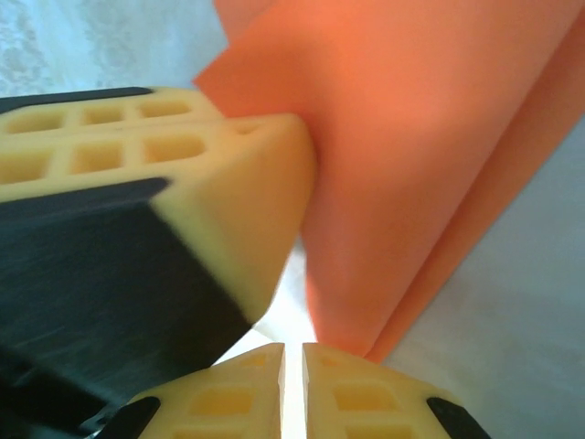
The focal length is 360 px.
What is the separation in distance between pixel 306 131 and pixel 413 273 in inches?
1.45

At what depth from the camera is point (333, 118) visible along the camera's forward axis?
7.1 centimetres

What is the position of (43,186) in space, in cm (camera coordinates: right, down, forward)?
(-3.6, -0.5, 5.1)

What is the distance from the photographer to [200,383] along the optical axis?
0.227ft

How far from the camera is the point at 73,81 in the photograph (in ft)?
0.58

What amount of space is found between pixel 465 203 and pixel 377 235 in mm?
19

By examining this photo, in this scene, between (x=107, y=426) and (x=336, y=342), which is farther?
(x=336, y=342)

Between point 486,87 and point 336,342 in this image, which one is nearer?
point 486,87

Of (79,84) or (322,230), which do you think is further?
(79,84)

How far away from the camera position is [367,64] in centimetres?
6.3

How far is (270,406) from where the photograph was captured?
6.1 centimetres

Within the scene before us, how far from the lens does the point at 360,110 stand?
67 mm

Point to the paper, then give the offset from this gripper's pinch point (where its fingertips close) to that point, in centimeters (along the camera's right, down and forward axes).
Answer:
[411, 165], offset (2.1, -4.6, -2.9)

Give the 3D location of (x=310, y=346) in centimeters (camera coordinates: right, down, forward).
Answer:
(0.4, 2.9, 8.6)

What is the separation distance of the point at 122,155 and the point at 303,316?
71 millimetres

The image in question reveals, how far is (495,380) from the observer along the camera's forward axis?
0.07 metres

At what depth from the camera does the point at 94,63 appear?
0.493 feet
